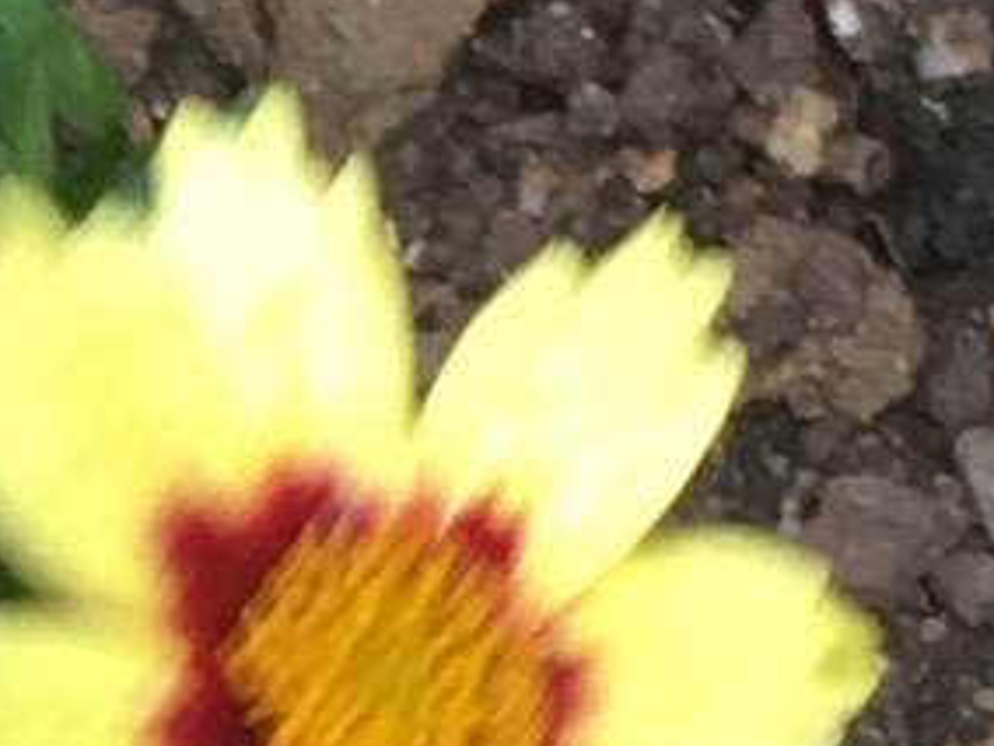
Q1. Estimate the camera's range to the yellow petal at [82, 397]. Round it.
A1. 20 centimeters

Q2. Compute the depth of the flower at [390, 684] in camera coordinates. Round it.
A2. 22 centimeters

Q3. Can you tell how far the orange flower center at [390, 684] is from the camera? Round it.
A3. 22 centimeters

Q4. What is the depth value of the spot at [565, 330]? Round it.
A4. 22 centimeters

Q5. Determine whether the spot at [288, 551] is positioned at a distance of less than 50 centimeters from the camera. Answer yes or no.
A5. yes

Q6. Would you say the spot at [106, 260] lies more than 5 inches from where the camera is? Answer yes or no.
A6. yes

